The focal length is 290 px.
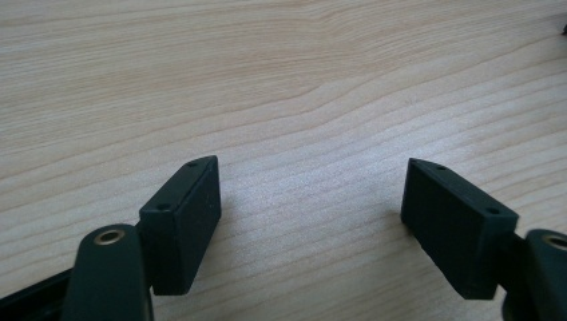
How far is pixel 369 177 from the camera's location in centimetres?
11.9

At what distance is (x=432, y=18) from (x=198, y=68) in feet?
0.449

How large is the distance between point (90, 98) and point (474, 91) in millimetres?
185

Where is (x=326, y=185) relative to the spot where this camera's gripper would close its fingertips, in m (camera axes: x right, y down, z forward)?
(0.008, 0.002, 0.004)

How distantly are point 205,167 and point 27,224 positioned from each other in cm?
8.0

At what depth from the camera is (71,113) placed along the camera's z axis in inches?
5.18

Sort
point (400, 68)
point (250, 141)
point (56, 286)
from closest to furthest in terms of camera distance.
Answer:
point (56, 286) → point (250, 141) → point (400, 68)

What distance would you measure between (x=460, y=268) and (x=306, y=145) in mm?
73

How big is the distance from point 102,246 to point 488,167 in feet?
0.460

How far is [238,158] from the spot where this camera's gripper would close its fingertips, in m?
0.031

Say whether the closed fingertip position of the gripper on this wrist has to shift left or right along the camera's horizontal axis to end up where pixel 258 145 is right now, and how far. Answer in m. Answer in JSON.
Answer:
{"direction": "left", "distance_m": 0.020}

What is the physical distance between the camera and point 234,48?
0.153 m

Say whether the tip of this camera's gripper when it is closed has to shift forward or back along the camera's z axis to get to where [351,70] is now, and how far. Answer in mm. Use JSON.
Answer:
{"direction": "forward", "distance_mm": 34}

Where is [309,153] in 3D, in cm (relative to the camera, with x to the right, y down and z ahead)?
(1.1, -0.3, 12.4)

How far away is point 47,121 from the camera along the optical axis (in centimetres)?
12.9

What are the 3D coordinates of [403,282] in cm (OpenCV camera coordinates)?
(4.1, 4.2, 10.0)

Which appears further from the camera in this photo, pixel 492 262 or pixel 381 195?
pixel 381 195

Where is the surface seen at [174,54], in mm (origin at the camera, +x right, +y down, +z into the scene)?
(-57, -55, 150)

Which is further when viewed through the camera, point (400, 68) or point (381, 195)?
point (400, 68)

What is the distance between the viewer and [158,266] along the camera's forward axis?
0.219ft

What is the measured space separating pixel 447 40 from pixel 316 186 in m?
0.117

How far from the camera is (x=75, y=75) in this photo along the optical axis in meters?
0.142

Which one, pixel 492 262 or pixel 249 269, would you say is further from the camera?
pixel 249 269

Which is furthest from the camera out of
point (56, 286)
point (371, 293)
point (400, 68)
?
point (400, 68)

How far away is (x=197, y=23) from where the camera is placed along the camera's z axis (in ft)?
0.530

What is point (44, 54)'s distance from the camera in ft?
0.489

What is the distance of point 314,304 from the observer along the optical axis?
9.7cm
